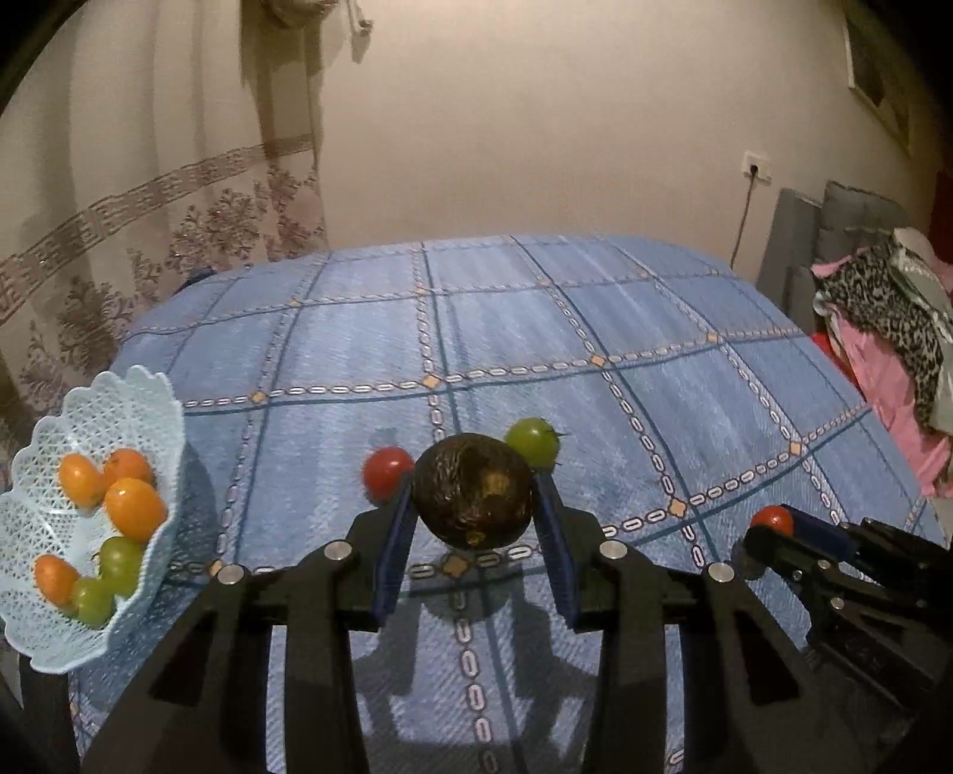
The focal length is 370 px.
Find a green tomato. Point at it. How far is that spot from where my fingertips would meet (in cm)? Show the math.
Where the fingertips would meet: pixel (472, 486), depth ≈ 13.1 cm
Green tomato: pixel (532, 442), depth ≈ 18.6 cm
Forward = object depth - fingertip depth = 18.6 - 13.1 = 5.5 cm
Right of the fingertips ≈ 3.1 cm
Down from the fingertips ≈ -0.8 cm
Distance = √(forward² + right² + down²) = √(5.5² + 3.1² + (-0.8)²) = 6.4 cm
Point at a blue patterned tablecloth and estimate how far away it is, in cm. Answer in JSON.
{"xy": [596, 334], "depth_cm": 29.3}
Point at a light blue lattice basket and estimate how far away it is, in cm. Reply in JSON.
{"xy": [161, 411], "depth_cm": 16.8}
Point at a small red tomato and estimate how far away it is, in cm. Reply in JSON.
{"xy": [388, 468], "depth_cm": 17.4}
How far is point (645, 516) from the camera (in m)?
0.17
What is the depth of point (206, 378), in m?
0.24
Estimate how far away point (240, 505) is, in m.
0.17
